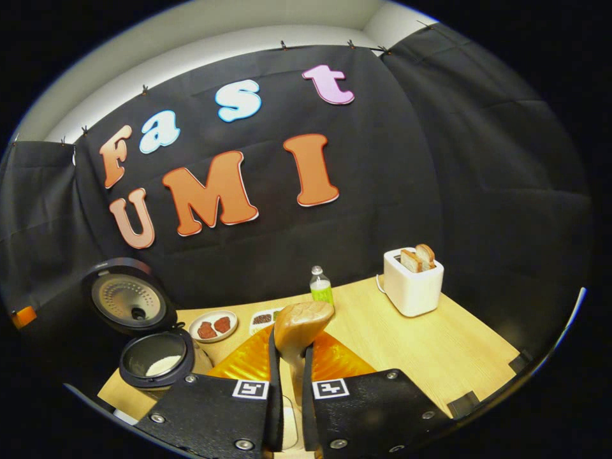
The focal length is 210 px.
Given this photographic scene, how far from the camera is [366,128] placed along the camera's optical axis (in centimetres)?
70.7

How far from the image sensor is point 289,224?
76.9 centimetres

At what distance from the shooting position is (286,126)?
2.257 ft

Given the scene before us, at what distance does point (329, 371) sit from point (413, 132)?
978 mm

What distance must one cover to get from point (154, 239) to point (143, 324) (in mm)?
544

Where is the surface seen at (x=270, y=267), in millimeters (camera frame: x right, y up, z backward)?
(-142, -175, -803)

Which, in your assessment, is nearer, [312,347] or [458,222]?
[312,347]

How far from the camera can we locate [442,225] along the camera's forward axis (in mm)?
808

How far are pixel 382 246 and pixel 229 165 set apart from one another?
28.16 inches

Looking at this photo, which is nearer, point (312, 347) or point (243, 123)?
point (312, 347)

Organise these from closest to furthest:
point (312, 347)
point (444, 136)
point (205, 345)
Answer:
point (312, 347) → point (205, 345) → point (444, 136)

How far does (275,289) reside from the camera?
0.82 metres

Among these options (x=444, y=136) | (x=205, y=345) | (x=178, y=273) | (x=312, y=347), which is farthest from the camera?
(x=178, y=273)

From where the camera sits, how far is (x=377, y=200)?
76.7 centimetres

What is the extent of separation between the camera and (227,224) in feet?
2.48

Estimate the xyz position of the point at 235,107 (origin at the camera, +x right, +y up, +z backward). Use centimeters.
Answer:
(-27.1, 56.9, -65.1)

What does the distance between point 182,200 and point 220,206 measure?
0.587 ft

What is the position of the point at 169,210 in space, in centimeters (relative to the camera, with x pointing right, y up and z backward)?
(-58.2, 9.9, -72.5)

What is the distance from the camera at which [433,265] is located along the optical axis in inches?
17.96

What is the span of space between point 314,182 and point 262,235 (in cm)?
30.5

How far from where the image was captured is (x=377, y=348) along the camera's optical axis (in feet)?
1.33

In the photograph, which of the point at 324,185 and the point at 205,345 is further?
the point at 324,185

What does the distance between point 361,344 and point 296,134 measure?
2.665 feet
